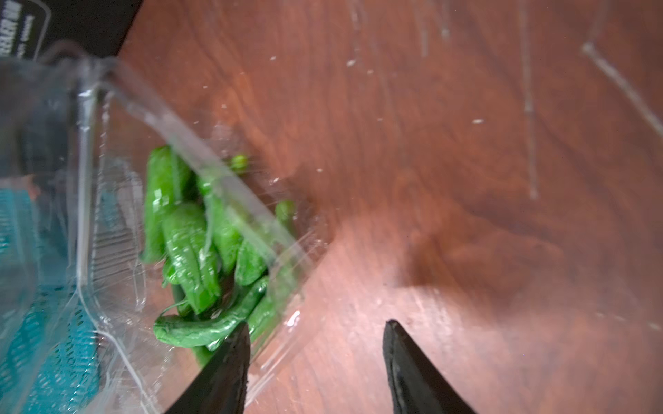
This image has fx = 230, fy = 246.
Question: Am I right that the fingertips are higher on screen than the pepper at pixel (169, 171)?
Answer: No.

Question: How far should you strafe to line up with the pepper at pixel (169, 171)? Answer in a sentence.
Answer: The lateral shift required before the jaws line up with the pepper at pixel (169, 171) is 8.8 centimeters left.

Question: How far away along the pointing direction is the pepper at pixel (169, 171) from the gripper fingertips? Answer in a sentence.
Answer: Looking down the gripper's axis, the fingertips are behind the pepper at pixel (169, 171) by 6.1 centimeters.

